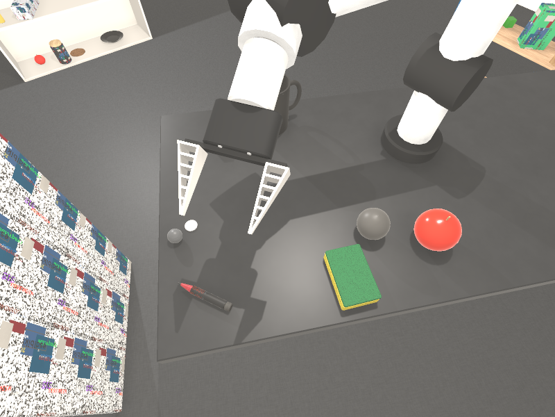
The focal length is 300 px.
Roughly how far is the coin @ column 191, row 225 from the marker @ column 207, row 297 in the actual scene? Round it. About 14cm apart.
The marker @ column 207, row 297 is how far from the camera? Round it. The depth is 48cm.
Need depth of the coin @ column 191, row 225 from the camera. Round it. 56cm from the camera.
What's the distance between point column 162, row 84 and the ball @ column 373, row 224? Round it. Just about 192cm.
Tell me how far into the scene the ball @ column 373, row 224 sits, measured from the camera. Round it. I'd say 51cm.
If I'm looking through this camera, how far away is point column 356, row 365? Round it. Roughly 112cm.
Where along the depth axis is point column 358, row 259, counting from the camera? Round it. Depth: 50cm.
